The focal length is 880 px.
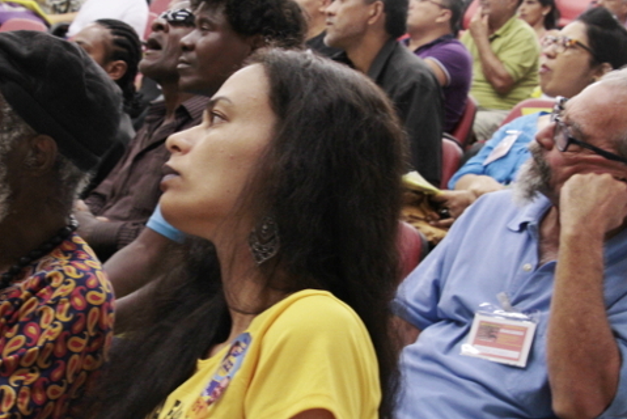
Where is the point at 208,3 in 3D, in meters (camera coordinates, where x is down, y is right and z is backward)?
(-0.62, -0.31, -2.60)

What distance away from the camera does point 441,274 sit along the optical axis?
2064 mm

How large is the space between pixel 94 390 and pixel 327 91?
56cm

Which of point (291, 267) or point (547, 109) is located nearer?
point (291, 267)

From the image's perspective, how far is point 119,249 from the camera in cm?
242

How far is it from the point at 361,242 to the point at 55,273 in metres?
0.50

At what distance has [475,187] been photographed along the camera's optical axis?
9.43ft

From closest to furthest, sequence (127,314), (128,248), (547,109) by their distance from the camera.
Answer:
(127,314) < (128,248) < (547,109)

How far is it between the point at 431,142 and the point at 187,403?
2.38 m

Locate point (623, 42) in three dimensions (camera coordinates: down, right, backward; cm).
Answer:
(-64, 119, -344)

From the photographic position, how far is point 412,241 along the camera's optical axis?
87.1 inches

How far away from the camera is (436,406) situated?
1837 millimetres

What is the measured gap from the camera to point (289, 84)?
1.18m

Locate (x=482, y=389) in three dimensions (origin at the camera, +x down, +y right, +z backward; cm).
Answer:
(36, 34, -181)

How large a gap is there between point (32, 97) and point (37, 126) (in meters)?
0.05

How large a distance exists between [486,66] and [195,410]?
4.31 meters

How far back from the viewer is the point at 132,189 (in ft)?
8.77

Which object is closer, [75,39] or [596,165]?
[596,165]

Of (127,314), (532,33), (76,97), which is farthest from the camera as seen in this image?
(532,33)

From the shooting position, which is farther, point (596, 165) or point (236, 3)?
point (236, 3)

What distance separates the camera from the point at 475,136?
458 cm

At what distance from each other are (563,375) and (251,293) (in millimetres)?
759

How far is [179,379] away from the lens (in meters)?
1.23
